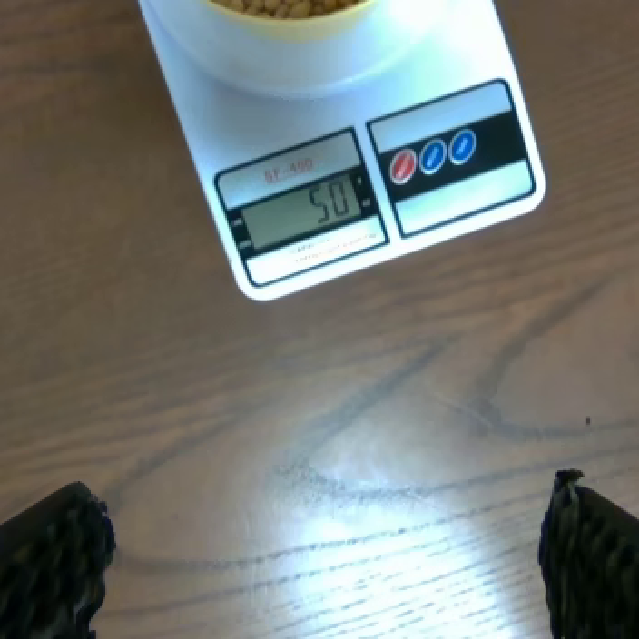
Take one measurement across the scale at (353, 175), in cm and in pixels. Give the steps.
Physical span ~ 15.0 cm
Edges: (189, 148), (505, 43)
Span in pixels = sqrt((505 - 189)**2 + (148 - 43)**2) = 333 px
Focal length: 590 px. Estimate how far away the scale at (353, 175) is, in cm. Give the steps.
Depth = focal length * physical span / span in pixels = 590 * 15.0 / 333 = 26.6 cm
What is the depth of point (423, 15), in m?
0.252
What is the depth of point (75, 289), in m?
0.288
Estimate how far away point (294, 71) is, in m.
0.250
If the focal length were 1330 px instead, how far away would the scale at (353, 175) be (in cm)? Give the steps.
Depth = focal length * physical span / span in pixels = 1330 * 15.0 / 333 = 59.9 cm
